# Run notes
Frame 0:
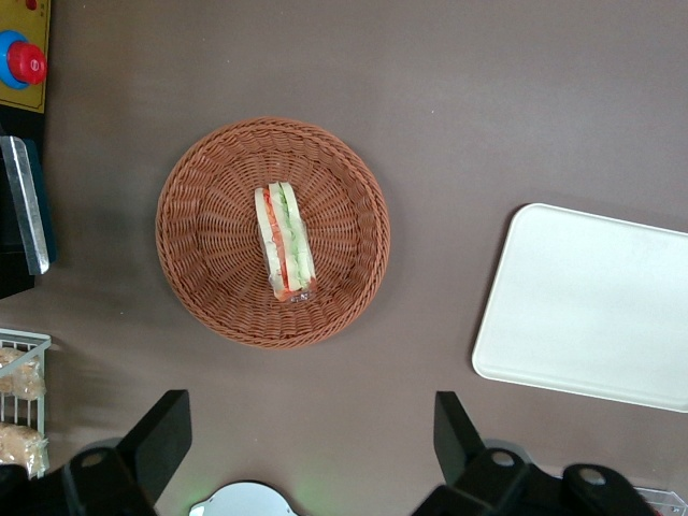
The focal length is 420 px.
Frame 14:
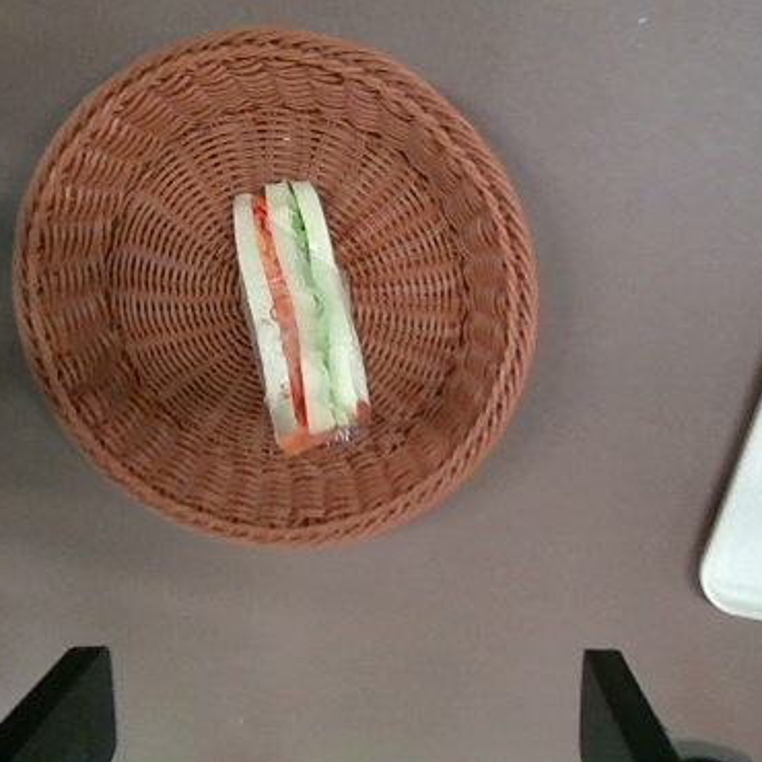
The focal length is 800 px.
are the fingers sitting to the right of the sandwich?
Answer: yes
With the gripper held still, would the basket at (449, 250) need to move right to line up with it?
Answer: no
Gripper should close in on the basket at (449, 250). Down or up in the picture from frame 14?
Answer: up
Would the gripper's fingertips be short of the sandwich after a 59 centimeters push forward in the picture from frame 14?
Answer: no
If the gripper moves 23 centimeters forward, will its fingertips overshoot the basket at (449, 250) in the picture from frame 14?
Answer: no
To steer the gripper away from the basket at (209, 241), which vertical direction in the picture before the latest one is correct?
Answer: down
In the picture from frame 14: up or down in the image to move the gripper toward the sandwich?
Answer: up
